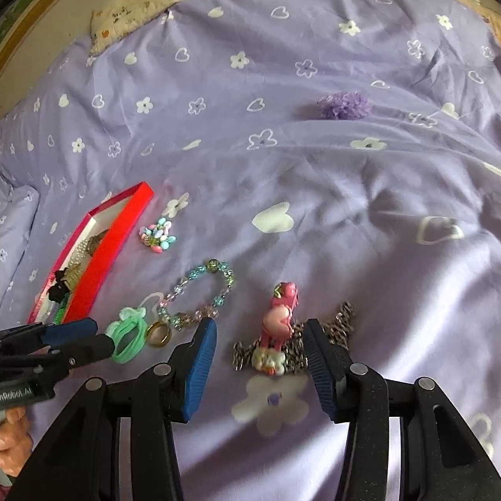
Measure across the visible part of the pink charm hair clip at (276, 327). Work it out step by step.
Real span: about 1.9 cm
Edge pixels: (262, 324), (293, 331)
Span in the image = sqrt((293 - 262)^2 + (331 - 324)^2) = 32 px
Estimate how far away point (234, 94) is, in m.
0.406
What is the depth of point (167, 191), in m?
0.321
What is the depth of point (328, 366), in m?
0.078
